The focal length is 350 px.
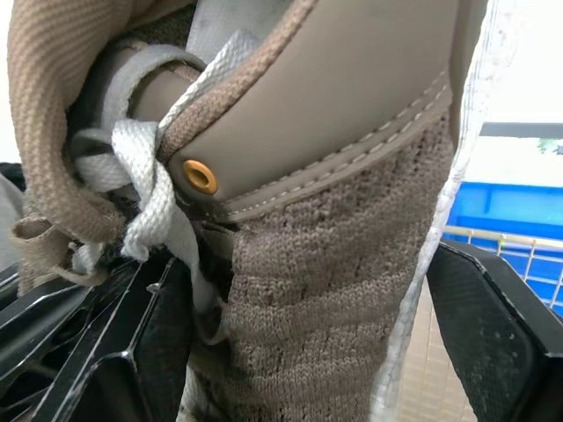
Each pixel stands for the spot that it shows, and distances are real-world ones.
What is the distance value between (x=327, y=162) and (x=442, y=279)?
0.161ft

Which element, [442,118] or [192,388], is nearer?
[442,118]

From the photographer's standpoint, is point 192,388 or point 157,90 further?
point 192,388

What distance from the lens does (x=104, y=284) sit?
0.242 ft

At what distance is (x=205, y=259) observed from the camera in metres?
0.078

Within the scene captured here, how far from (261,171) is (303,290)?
2.4 cm

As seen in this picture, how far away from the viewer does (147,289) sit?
67 millimetres

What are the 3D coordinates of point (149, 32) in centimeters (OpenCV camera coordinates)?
(-3.1, -4.1, 7.9)

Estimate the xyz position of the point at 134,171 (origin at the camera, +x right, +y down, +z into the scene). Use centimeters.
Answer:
(-2.6, -0.7, 6.0)

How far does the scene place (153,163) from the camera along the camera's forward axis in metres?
0.061

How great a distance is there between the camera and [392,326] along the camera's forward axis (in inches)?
3.01

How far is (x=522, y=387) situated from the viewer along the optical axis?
59mm

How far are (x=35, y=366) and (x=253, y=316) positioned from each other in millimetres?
45

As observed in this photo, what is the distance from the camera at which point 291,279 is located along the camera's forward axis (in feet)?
0.211

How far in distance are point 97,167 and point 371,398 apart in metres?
0.083

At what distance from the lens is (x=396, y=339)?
81mm

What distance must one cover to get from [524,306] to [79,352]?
79 millimetres

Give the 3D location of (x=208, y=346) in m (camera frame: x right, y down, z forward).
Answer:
(-0.017, 0.032, 0.082)

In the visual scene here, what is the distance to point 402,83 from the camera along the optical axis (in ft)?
0.189

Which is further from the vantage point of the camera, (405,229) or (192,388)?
(192,388)
